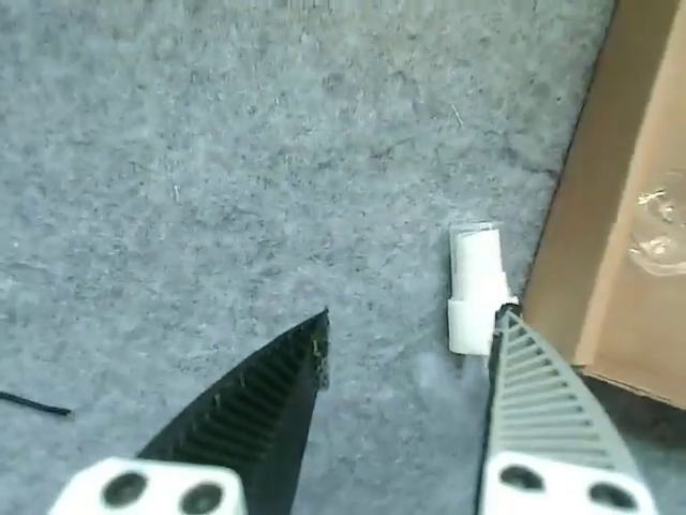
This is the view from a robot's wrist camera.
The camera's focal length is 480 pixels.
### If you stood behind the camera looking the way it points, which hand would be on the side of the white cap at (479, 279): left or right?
Right.

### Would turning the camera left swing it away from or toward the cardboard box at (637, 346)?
Away from.

